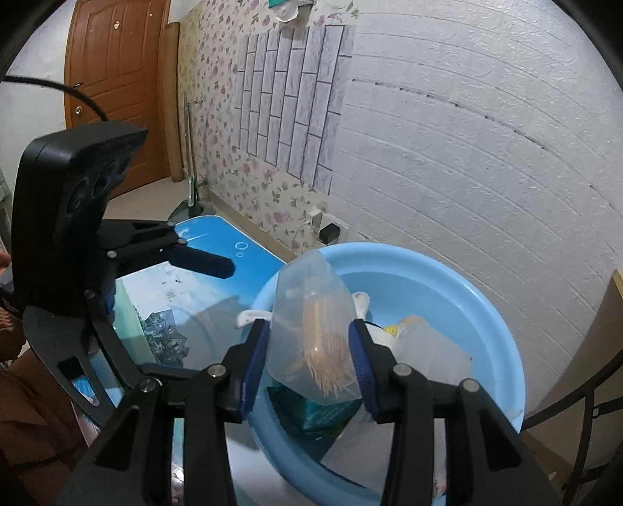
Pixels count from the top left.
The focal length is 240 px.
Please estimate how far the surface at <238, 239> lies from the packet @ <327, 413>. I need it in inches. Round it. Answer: 12
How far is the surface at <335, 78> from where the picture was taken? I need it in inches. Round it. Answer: 22
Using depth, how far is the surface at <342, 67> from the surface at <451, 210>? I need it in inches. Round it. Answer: 20
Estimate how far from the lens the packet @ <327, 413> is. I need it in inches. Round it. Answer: 5
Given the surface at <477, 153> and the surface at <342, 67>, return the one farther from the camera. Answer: surface at <342, 67>
